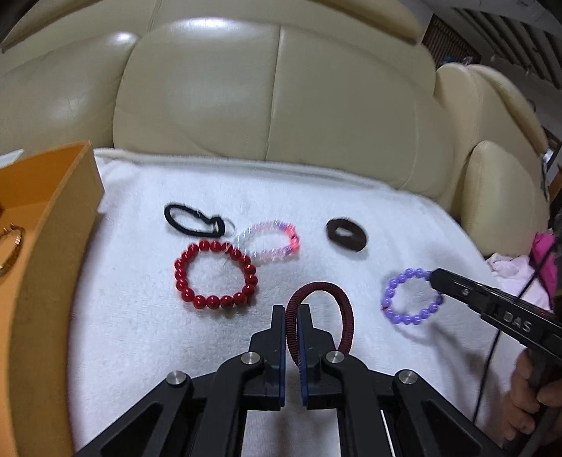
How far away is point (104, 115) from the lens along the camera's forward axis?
26.7 centimetres

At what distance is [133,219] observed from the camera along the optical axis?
193mm

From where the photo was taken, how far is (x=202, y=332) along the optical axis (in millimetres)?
136

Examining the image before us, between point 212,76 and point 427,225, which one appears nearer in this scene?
point 212,76

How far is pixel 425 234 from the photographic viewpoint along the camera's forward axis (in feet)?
0.990

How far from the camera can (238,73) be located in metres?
0.274

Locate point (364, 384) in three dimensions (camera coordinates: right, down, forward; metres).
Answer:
(0.026, 0.049, 0.059)

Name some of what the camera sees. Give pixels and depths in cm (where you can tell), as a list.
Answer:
- white towel [133,333]: 12.1 cm
- red bead bracelet [214,273]
- dark red hair band [342,306]
- gold bangle [4,252]
- orange box [44,225]

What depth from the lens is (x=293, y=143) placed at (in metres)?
0.314

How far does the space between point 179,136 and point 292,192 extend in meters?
0.171

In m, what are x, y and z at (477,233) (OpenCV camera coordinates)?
(0.466, -0.002, 0.422)

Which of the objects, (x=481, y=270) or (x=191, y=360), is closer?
(x=191, y=360)

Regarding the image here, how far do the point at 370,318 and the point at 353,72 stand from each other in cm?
36.0

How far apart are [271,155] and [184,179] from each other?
0.121 meters

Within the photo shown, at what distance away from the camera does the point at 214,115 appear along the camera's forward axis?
28.2cm

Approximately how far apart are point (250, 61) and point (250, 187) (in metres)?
0.191

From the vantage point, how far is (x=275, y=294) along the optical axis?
0.170m

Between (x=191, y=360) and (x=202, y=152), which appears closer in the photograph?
(x=191, y=360)
